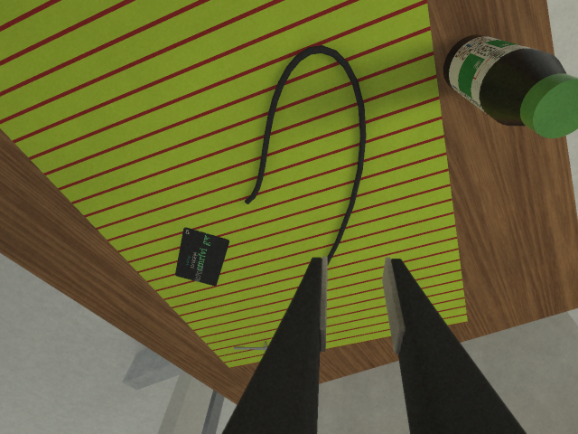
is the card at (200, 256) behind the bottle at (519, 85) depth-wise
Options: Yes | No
Yes
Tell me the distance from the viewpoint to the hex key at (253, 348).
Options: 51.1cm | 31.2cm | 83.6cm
51.1cm
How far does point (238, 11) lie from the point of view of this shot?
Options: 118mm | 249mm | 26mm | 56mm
249mm
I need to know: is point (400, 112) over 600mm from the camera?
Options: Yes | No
No
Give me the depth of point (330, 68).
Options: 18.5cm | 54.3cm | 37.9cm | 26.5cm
26.5cm
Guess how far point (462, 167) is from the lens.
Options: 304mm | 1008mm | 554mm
304mm
